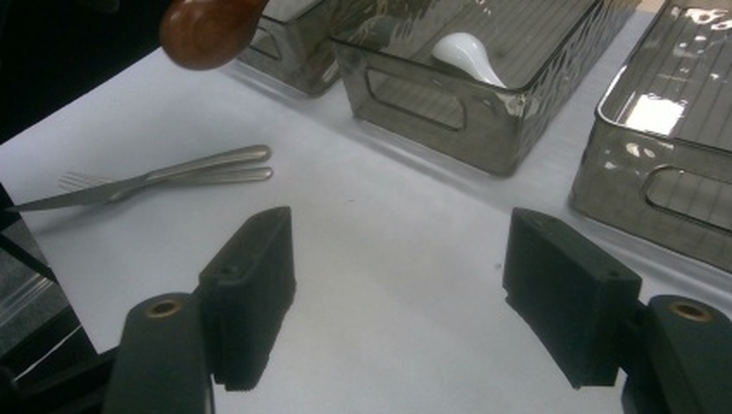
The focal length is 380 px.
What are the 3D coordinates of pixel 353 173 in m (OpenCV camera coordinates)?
(-0.010, -0.027, 0.296)

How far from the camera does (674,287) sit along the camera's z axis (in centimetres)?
20.1

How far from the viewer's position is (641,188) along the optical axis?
0.631ft

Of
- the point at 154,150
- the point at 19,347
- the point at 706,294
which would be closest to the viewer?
the point at 706,294

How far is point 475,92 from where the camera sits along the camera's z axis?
219mm

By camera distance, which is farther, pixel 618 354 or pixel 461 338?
pixel 461 338

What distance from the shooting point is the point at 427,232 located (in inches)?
9.92

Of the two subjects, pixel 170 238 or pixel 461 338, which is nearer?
pixel 461 338

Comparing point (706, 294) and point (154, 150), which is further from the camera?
point (154, 150)

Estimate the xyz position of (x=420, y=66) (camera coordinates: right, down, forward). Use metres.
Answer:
(0.034, -0.088, 0.233)

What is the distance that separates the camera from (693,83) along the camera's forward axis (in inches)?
10.92

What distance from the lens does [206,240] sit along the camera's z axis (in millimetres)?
286

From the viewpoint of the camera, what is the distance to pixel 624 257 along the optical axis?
0.705 ft

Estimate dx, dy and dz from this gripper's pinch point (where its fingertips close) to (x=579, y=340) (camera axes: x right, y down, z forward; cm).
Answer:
(3.2, 1.9, -4.1)

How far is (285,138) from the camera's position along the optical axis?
0.337 metres

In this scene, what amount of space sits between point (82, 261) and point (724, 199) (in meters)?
0.448

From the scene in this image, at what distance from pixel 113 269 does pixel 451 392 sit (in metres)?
0.262

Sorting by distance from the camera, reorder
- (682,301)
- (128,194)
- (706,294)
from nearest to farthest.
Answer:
(682,301)
(706,294)
(128,194)

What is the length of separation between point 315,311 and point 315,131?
0.166 metres

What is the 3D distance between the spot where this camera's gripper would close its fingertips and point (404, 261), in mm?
134

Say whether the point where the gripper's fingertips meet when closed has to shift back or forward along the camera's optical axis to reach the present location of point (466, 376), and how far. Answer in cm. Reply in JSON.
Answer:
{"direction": "forward", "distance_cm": 8.4}

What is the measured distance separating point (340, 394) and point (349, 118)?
22.4cm

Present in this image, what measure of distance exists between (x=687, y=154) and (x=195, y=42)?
227mm

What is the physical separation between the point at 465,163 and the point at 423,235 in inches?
2.68

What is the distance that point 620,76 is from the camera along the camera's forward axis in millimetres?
197

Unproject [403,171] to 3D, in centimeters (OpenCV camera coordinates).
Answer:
(2.9, -2.7, 28.7)

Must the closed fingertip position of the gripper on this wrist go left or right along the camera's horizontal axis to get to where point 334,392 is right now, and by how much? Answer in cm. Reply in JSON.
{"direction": "left", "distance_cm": 2.6}
